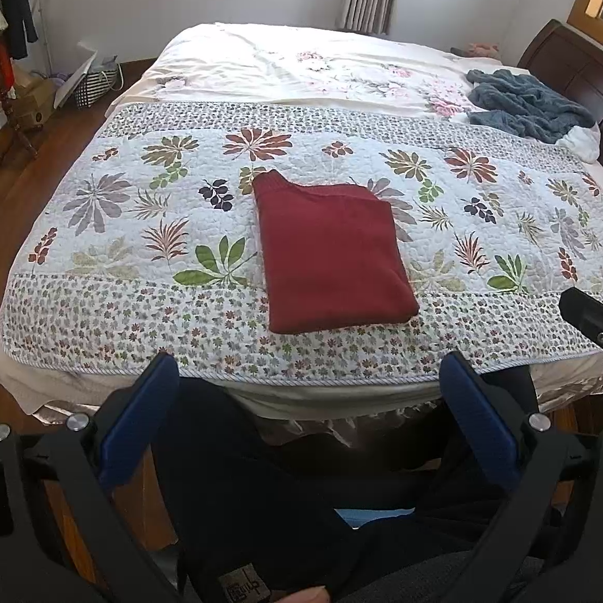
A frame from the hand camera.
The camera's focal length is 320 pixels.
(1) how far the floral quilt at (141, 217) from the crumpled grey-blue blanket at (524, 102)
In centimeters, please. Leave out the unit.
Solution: 143.3
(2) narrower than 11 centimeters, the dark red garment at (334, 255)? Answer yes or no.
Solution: no
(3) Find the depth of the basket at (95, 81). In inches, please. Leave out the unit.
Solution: 61.0
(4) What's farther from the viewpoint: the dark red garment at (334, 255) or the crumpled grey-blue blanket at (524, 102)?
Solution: crumpled grey-blue blanket
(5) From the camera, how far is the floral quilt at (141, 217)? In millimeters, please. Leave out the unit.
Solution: 543
